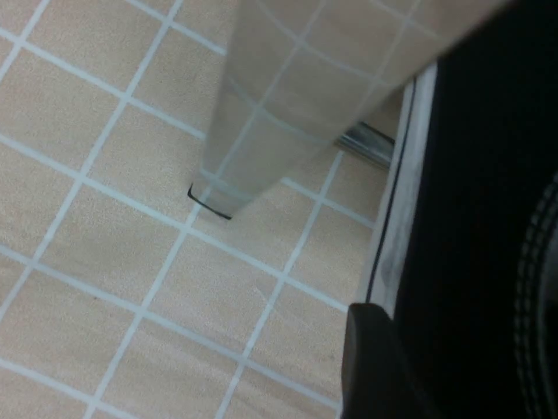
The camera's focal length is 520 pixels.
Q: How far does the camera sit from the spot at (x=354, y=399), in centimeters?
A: 8.8
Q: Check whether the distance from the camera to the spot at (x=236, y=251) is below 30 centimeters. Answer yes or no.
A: yes
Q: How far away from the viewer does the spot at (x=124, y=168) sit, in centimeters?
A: 22.0
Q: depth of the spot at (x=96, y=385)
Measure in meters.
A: 0.208
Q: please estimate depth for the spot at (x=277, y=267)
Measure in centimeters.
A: 23.0
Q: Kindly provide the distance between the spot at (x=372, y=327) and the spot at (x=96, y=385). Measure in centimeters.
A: 14.6
